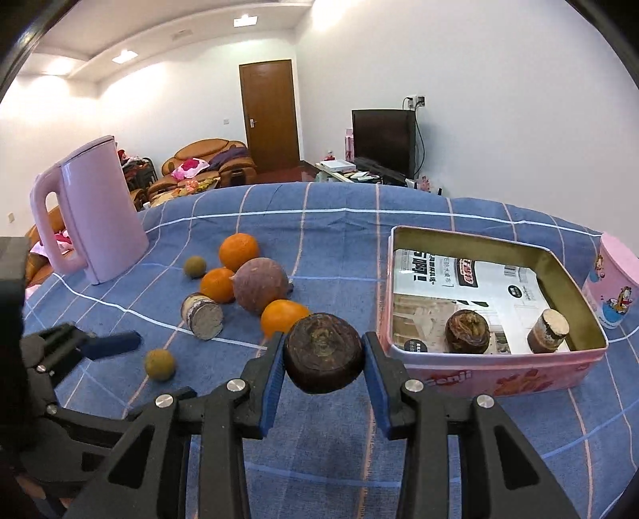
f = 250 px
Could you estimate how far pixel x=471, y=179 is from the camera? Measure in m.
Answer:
1.063 m
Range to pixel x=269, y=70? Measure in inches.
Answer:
117.7 in
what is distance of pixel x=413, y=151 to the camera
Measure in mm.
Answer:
1275 mm
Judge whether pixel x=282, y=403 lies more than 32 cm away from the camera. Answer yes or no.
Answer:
no
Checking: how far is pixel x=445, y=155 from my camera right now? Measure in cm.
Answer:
117.9 cm
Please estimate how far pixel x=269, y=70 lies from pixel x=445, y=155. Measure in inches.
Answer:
144.2 in
